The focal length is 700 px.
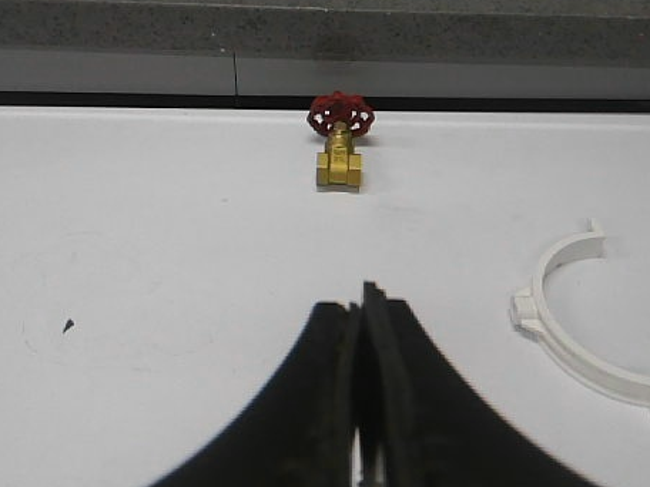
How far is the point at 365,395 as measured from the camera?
4.47 inches

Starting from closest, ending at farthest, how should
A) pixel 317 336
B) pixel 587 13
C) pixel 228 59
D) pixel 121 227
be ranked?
pixel 317 336
pixel 121 227
pixel 587 13
pixel 228 59

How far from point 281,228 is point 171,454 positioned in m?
0.175

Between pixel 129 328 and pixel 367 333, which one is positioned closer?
pixel 367 333

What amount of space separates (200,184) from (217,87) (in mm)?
110

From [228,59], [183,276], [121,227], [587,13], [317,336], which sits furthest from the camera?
[228,59]

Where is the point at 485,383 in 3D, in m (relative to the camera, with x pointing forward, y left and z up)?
(0.407, -0.092, -0.080)

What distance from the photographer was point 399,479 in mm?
74

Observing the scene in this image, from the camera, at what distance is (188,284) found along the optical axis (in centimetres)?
45.6

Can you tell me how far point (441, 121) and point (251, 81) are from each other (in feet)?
0.542

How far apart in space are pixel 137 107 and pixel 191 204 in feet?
0.474

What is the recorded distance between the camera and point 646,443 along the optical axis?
0.380 metres

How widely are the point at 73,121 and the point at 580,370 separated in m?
0.428

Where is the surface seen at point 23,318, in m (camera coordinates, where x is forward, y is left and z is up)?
(0.435, 0.180, -0.044)

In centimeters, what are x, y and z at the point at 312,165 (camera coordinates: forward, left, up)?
(54.3, 1.0, 6.1)

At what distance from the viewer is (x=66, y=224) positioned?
1.619ft

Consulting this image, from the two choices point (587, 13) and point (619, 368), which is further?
point (587, 13)

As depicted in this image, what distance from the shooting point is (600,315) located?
1.450 feet

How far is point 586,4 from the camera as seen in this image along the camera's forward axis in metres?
0.537

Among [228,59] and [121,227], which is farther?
[228,59]

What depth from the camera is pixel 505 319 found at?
1.441 feet

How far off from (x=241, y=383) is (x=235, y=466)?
0.338 m

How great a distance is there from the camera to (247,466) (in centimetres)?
7.4
